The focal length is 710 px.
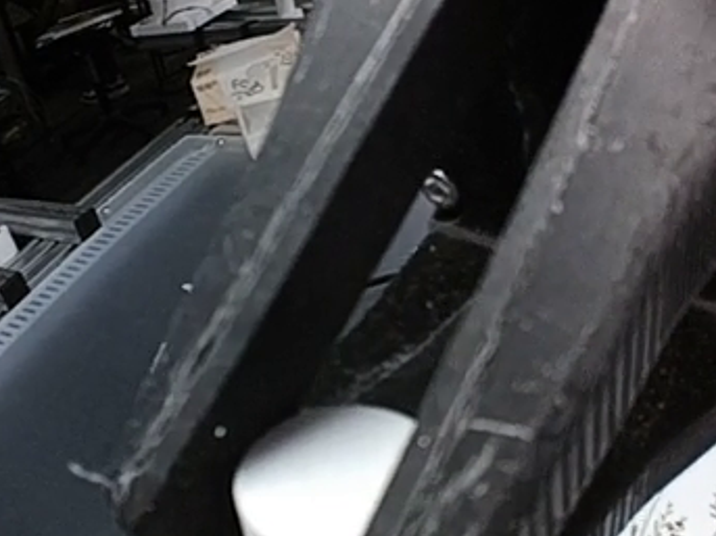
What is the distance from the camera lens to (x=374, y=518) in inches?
1.75

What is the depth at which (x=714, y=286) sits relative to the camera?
0.076 metres

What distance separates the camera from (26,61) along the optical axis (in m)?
3.051

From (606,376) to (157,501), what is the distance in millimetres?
31

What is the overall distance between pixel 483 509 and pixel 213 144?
821mm

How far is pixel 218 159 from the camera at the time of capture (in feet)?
2.593

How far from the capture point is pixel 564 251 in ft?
0.139

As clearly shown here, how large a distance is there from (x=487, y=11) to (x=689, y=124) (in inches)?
0.99

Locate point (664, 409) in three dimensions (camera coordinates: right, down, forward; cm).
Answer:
(3.1, 1.4, 6.7)

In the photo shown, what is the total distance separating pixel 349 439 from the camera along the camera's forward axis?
0.167 feet

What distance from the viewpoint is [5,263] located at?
69.6 cm

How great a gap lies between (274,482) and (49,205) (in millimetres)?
768

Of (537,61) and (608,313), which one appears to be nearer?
(608,313)

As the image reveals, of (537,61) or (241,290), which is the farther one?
(537,61)

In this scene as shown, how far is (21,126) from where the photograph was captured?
121.60 inches

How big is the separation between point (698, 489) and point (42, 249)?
0.646 metres

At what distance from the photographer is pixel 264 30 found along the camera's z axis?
113.8 centimetres

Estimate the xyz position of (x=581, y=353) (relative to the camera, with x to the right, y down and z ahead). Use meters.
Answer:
(0.013, 0.005, 0.040)

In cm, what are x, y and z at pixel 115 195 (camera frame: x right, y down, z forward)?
(-27.1, -8.3, 76.6)

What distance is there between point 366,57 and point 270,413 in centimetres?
2.9
